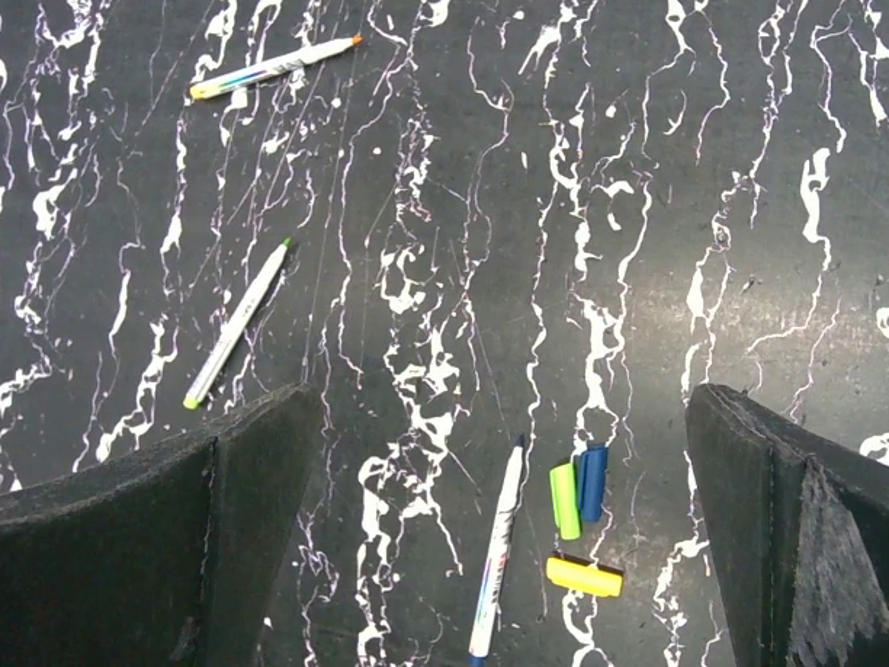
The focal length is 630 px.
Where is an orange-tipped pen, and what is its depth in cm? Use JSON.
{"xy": [273, 66], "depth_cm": 43.3}
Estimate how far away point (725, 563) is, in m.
0.124
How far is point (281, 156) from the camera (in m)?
0.433
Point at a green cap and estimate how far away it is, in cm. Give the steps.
Position in the image: (564, 500)
Opposite edges: (560, 464), (570, 540)
Apparent size = √((570 - 560)² + (540 - 464)²) = 77 px
Actual size ≈ 4.3 cm
Depth = focal length · actual size / apparent size = 630 · 4.3 / 77 = 35.2 cm
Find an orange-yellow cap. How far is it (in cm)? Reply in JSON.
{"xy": [584, 576], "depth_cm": 34.7}
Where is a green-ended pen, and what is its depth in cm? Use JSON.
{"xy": [236, 324], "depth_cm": 42.4}
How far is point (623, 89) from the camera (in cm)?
37.5
